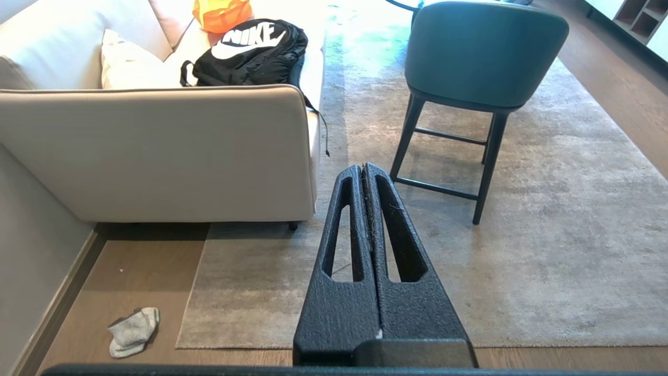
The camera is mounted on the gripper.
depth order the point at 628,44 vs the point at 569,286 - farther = the point at 628,44
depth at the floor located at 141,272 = 122.4 cm
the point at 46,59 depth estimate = 88.1 cm
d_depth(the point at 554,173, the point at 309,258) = 27.1 cm
